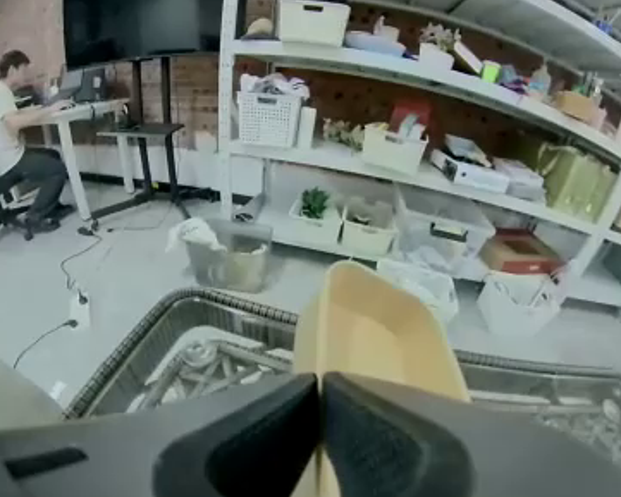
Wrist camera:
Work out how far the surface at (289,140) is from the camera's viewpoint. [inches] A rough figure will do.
41 in
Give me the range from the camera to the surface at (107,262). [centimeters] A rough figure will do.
122 cm
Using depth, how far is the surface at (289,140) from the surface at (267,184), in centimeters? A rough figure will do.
81 cm
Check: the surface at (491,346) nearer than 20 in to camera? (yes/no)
No
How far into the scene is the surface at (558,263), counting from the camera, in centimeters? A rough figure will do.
123 cm
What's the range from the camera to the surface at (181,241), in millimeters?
1082 mm
